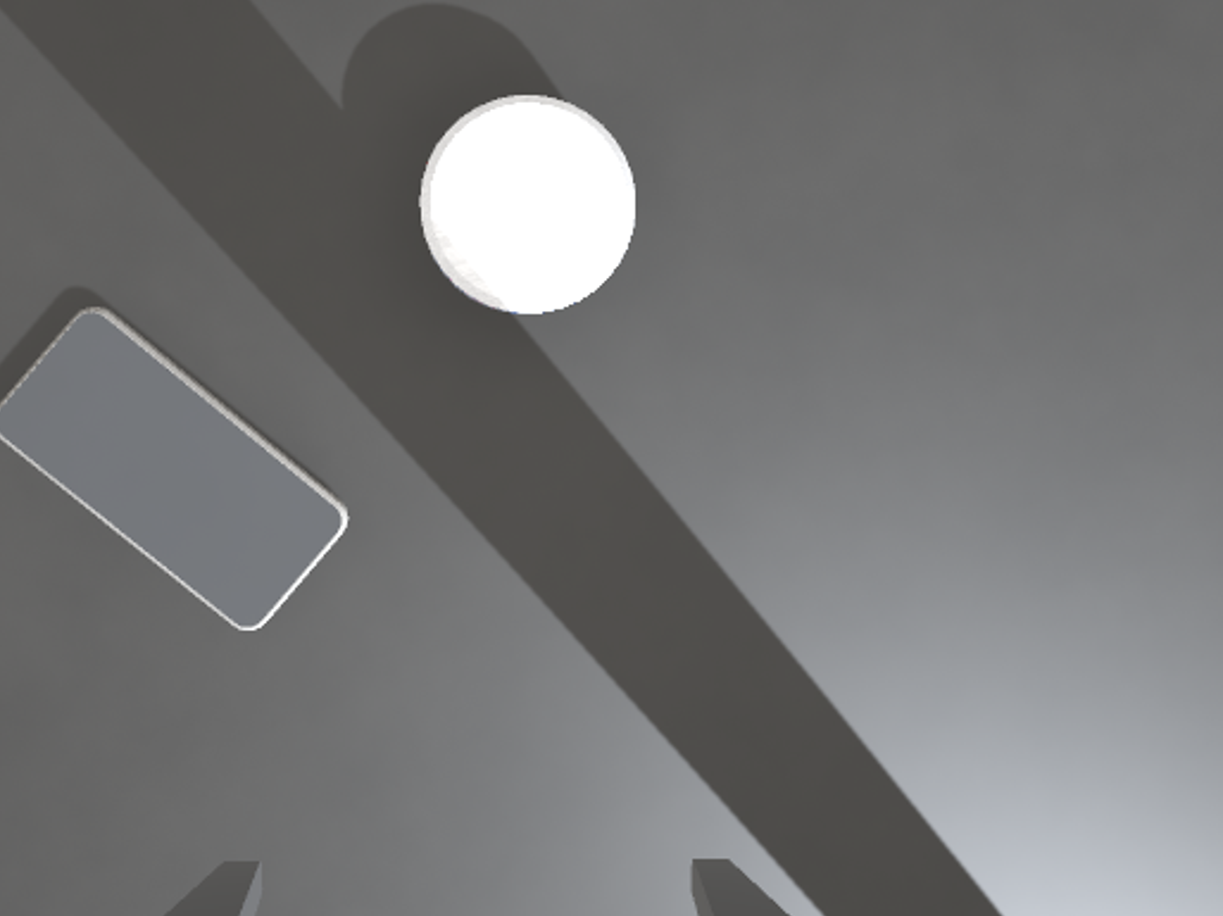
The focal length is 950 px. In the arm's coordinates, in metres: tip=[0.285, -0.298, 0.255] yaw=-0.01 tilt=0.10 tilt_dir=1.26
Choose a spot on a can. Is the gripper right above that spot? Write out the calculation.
Can: pixel (527, 203)
Spot straight below the gripper: (461, 500)
Gap right in the picture ≈ 0.025 m
Gap up in the picture ≈ 0.123 m
Picture right, in the arm's axes = (cos(yaw), sin(yaw)) = (cos(-0.01), sin(-0.01)) = (1.000, -0.010)
Picture up, in the arm's axes = (-sin(yaw), cos(yaw)) = (0.010, 1.000)
Move = gap right × picture right + gap up × picture up = 0.025 × (1.000, -0.010) + 0.123 × (0.010, 1.000) = (0.026, 0.123) m
Goal = tip + move = (0.285, -0.298) + (0.026, 0.123) = (0.311, -0.175) m
Distance to move = √(0.026² + 0.123²) = 0.126 m
Lined up (within 0.02 m)? 0.126 ≥ 0.02, so no
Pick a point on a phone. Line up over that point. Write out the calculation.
Phone: pixel (170, 467)
Spot straight below the gripper: (461, 500)
Gap right in the picture ≈ -0.120 m
Gap up in the picture ≈ 0.015 m
Picture right, in the arm's axes = (cos(yaw), sin(yaw)) = (cos(-0.01), sin(-0.01)) = (1.000, -0.010)
Picture up, in the arm's axes = (-sin(yaw), cos(yaw)) = (0.010, 1.000)
Move = gap right × picture right + gap up × picture up = -0.120 × (1.000, -0.010) + 0.015 × (0.010, 1.000) = (-0.120, 0.016) m
Goal = tip + move = (0.285, -0.298) + (-0.120, 0.016) = (0.165, -0.282) m
Distance to move = √((-0.120)² + 0.016²) = 0.121 m
Lined up already (within 0.02 m)? 0.121 ≥ 0.02, so no
